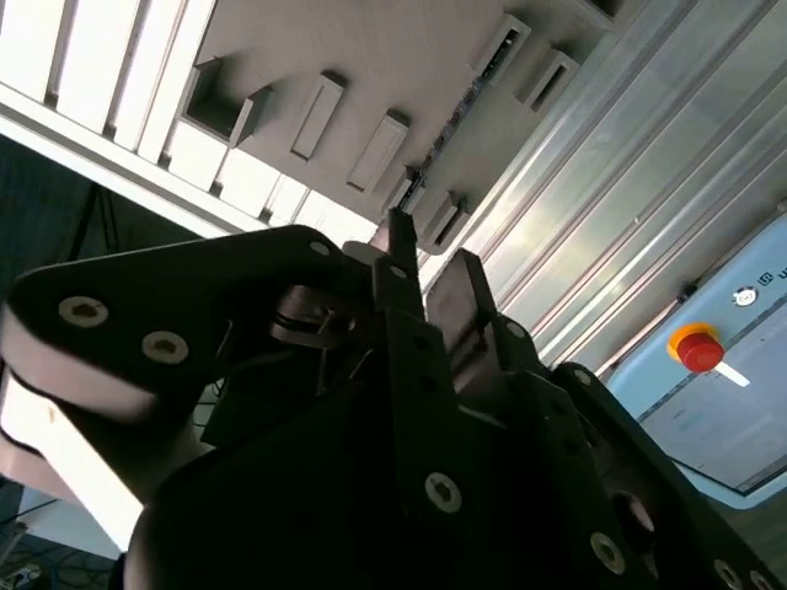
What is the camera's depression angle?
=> ~57 degrees
